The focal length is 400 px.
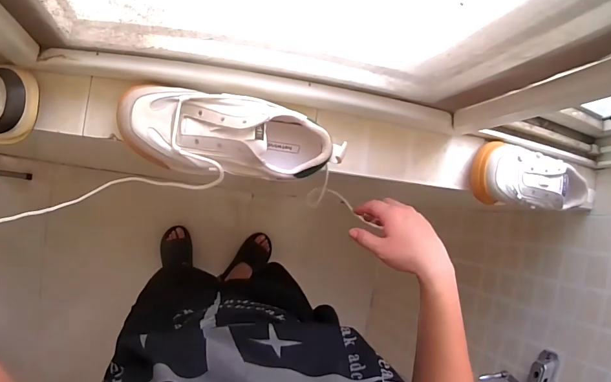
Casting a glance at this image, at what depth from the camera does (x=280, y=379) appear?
0.34 meters

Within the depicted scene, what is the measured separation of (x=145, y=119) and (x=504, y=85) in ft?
1.36

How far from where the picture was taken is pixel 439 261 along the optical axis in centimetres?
47.5

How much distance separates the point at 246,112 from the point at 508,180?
41.2 centimetres

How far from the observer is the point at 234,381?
32.7 centimetres

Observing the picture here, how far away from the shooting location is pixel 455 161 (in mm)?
604

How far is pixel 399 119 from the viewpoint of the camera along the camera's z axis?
1.853 feet

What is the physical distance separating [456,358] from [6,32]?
656 mm

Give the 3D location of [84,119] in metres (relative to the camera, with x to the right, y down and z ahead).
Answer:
(-0.279, -0.090, 0.448)

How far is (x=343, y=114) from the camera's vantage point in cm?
55.3

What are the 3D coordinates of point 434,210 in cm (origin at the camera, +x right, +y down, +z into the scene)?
(43.6, 6.9, 129.3)

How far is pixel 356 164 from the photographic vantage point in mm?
561

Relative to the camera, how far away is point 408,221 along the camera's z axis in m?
0.51

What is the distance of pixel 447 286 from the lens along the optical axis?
46.9 centimetres

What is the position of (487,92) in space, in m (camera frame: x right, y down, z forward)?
(0.223, -0.105, 0.429)
